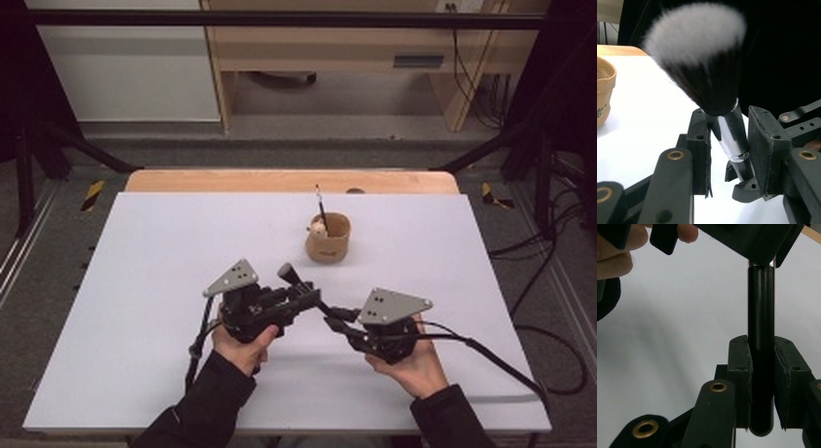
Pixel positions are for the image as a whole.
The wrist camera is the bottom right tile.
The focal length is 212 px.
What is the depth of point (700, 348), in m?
0.236
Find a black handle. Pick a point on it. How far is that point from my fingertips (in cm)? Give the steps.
Where the fingertips would meet: at (757, 353), depth ≈ 11.2 cm
Black handle: at (761, 336), depth ≈ 8.0 cm
Forward = object depth - fingertip depth = 8.0 - 11.2 = -3.2 cm
Right of the fingertips ≈ -0.1 cm
Down from the fingertips ≈ -0.8 cm
Distance = √(forward² + right² + down²) = √((-3.2)² + (-0.1)² + (-0.8)²) = 3.3 cm
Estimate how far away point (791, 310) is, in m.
0.302
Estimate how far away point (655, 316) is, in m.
0.261
